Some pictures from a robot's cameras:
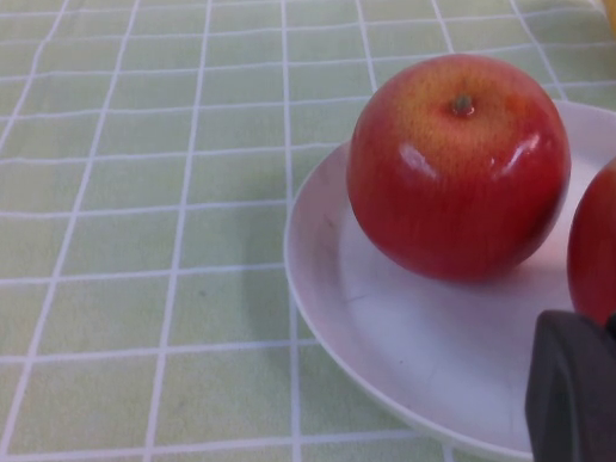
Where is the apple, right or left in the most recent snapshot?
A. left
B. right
B. right
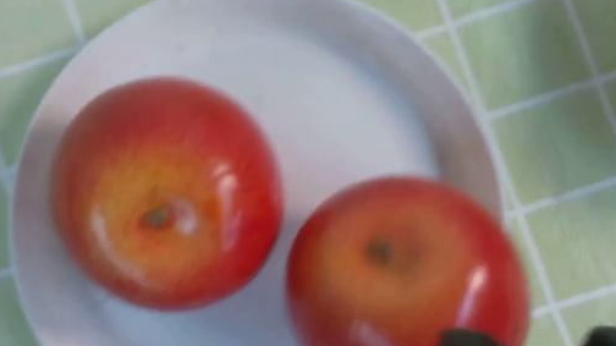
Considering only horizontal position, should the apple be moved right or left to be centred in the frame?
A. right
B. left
A. right
